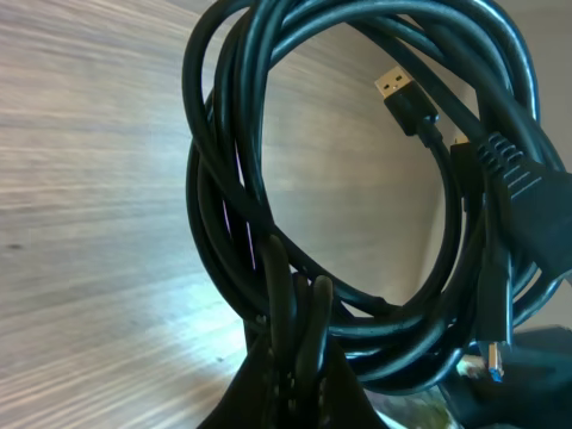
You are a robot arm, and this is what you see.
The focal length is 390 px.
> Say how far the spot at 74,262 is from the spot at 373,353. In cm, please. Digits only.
25.6
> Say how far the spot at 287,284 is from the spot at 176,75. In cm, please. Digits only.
27.4
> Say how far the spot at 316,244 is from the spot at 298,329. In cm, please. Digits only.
45.6
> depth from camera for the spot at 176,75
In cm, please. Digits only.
31.6
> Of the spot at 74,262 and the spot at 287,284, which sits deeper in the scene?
spot at 74,262
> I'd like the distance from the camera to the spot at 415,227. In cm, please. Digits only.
80.7
